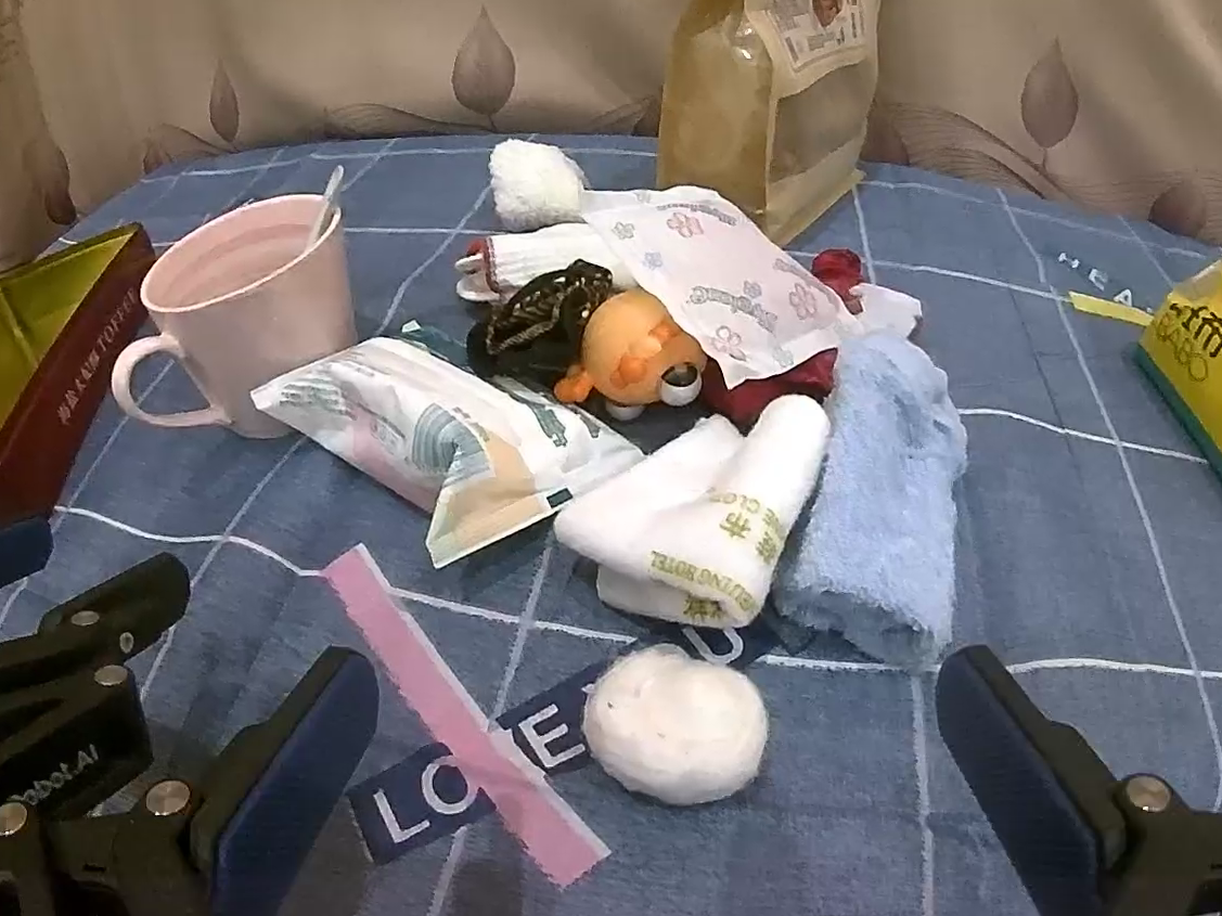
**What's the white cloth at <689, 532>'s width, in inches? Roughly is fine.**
3 inches

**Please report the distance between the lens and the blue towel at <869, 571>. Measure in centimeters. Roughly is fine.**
18 centimeters

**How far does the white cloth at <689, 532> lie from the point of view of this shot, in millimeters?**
180 millimeters

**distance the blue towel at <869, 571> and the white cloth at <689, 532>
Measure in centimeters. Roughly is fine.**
5 centimeters

